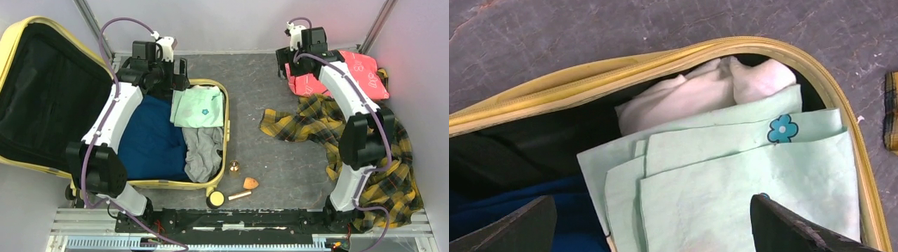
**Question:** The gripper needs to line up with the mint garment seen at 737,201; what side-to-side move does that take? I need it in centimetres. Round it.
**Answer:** 6 to the right

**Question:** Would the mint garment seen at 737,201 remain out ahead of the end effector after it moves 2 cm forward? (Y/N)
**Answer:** Y

